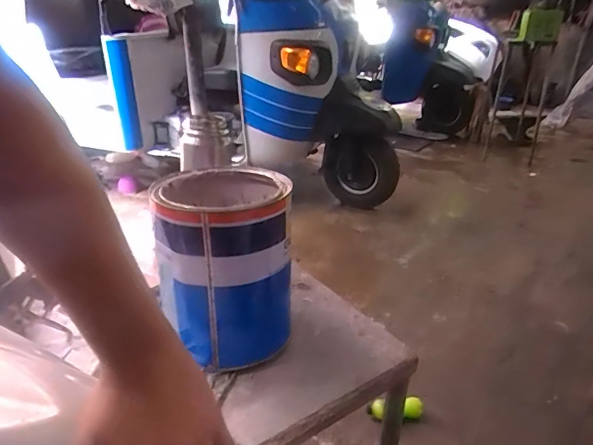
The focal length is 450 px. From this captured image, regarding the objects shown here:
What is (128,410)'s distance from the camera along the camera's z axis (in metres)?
0.338

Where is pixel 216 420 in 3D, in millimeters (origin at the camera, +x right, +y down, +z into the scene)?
(-65, 160, 367)

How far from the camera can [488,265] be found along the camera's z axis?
209.1cm

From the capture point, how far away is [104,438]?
330 millimetres

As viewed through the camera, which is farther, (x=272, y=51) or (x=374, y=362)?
(x=272, y=51)

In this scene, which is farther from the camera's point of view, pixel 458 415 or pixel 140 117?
pixel 140 117

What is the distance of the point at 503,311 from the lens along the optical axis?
182.9 cm

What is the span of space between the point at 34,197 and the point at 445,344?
5.335 feet

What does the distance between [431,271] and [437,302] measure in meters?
0.221

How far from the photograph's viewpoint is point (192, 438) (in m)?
0.343

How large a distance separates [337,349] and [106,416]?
0.332 meters

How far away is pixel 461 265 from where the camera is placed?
82.39 inches

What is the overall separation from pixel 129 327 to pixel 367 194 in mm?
2421

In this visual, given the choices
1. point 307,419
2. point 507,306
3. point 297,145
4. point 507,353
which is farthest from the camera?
point 297,145

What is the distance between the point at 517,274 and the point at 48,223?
2.089m

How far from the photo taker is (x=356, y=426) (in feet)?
4.377

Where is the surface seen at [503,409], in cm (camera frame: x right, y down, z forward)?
(65.6, 59.4, 144.2)

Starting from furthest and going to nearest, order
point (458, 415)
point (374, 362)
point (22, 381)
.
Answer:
point (458, 415), point (374, 362), point (22, 381)

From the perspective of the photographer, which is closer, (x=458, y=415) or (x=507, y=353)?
(x=458, y=415)

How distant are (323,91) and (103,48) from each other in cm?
118.8

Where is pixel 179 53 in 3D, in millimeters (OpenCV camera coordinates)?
(-695, -1004, 2692)

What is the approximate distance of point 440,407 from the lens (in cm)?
148.4

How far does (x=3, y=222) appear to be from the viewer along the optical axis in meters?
0.332
